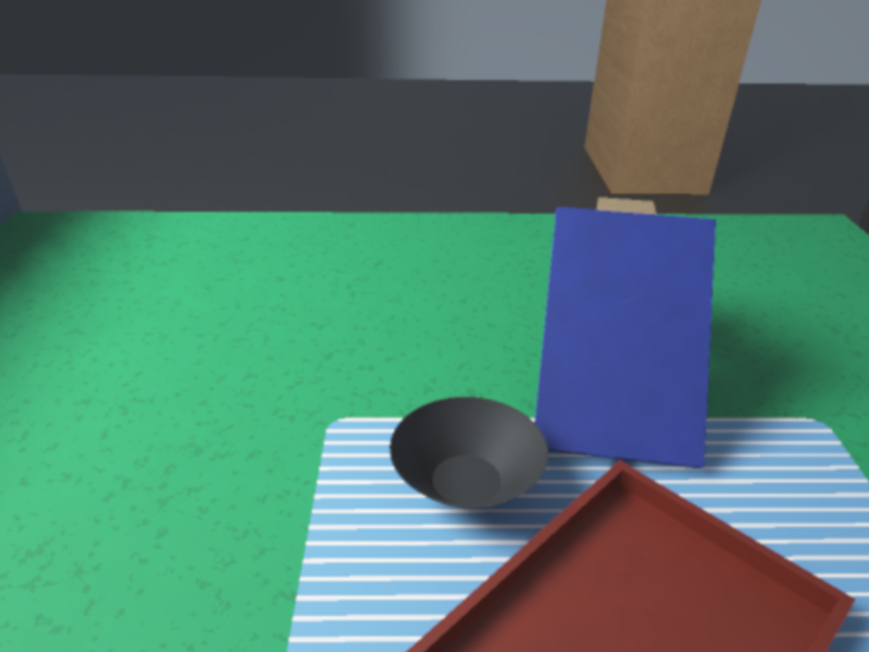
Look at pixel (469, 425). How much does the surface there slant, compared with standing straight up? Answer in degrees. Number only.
43

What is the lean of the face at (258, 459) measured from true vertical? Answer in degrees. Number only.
90

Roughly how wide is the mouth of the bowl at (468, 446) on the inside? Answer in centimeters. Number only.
11.7

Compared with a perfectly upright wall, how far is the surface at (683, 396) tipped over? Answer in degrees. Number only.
50

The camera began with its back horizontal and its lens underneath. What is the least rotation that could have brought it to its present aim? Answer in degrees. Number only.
57

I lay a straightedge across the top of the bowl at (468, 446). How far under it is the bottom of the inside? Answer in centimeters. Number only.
3.5

